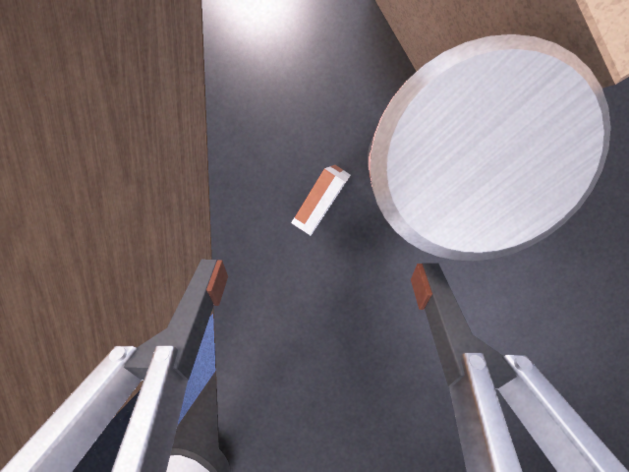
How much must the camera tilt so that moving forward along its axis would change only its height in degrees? 20°
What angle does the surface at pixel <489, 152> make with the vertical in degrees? 90°
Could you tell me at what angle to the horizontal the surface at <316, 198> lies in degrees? 0°
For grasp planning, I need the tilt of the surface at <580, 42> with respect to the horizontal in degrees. 90°
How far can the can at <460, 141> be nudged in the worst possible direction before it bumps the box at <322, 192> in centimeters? 1.4 cm
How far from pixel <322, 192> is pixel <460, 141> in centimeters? 9.4 cm
